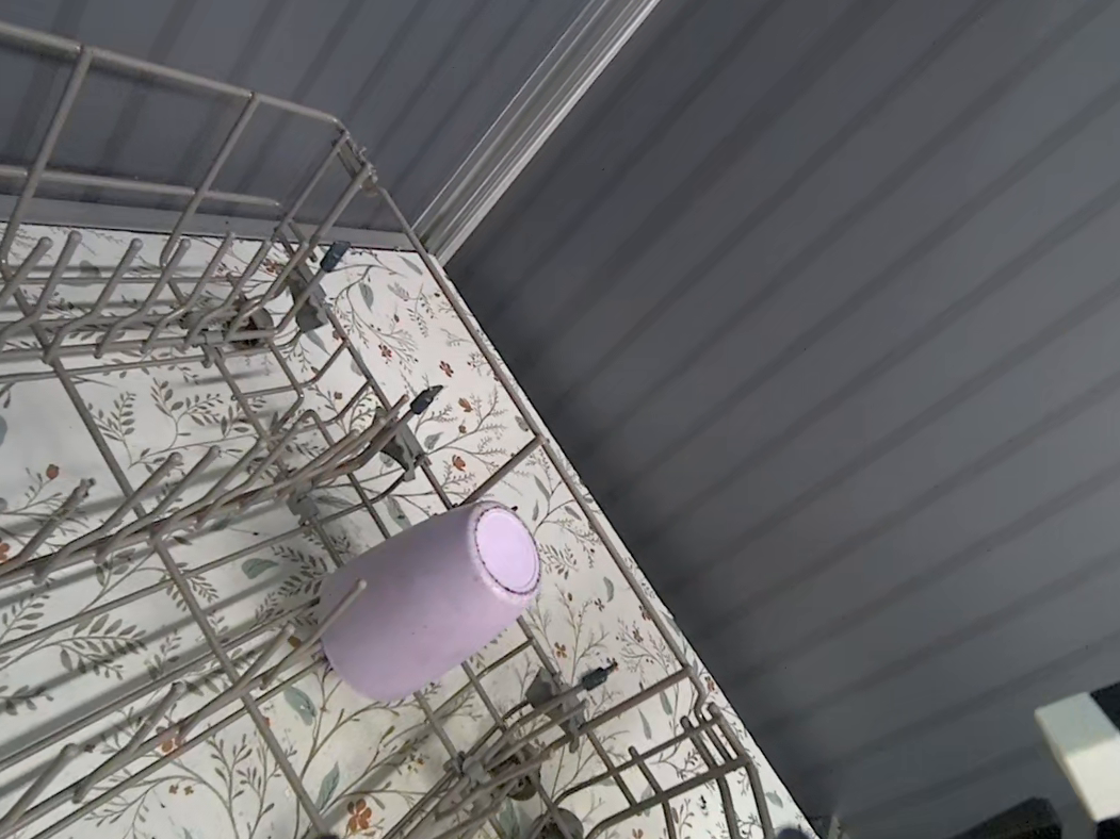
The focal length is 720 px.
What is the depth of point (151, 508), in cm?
39.6
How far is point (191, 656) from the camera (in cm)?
36.8
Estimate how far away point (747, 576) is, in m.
0.738
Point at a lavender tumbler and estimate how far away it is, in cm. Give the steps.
Position in the image: (453, 575)
Edges: (329, 657), (533, 538)
Span in the image = sqrt((533 - 329)^2 + (657 - 538)^2) = 236 px
True span: about 12.0 cm
Depth = focal length * true span / span in the image = 720 * 12.0 / 236 = 36.6 cm
